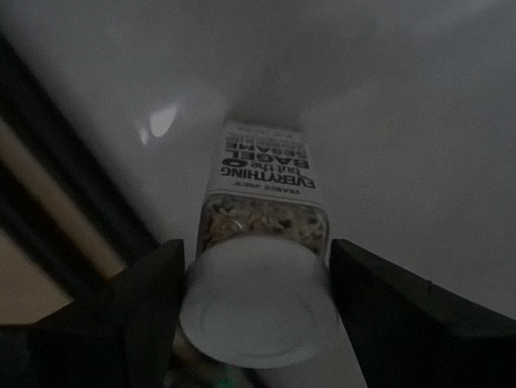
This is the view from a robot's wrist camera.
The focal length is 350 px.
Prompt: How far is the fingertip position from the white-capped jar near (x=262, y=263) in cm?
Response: It's 2.1 centimeters.

